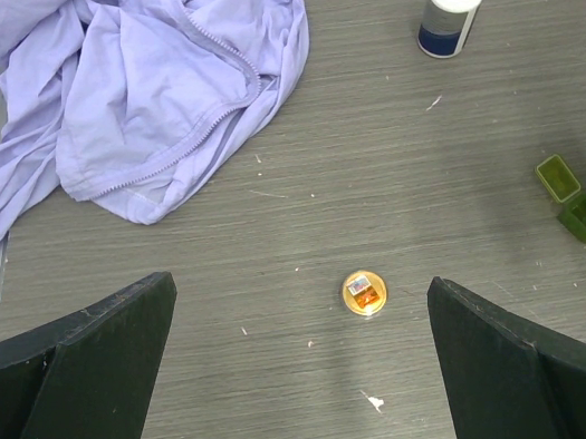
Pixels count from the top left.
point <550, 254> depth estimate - 37 cm.
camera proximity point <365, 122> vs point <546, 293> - Point <546, 293>.
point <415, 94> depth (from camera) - 44 cm.
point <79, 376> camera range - 9 cm.
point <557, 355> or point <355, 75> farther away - Point <355, 75>.
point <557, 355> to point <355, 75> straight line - 42 cm.
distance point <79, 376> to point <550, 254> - 39 cm.
